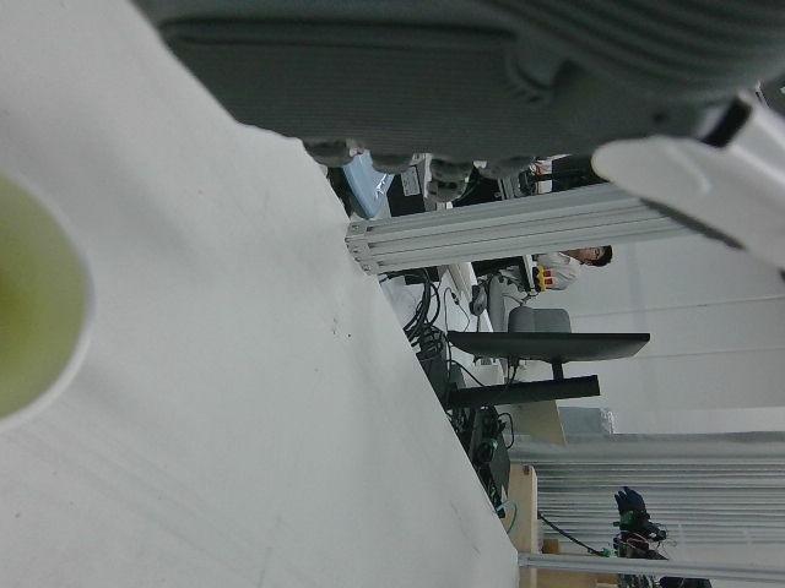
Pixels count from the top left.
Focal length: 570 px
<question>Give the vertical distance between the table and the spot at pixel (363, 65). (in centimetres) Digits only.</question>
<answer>25.2</answer>
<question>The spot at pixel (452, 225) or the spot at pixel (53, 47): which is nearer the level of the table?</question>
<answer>spot at pixel (53, 47)</answer>
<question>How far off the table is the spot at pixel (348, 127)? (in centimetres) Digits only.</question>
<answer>24.3</answer>
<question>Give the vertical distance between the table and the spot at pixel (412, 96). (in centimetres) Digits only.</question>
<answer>25.6</answer>
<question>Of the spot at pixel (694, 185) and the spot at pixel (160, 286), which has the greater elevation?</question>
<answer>spot at pixel (694, 185)</answer>
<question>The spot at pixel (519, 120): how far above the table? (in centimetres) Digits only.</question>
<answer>27.1</answer>
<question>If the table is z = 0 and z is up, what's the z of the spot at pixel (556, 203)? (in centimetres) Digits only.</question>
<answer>24.4</answer>
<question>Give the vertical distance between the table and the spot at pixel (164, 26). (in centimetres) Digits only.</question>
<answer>22.6</answer>
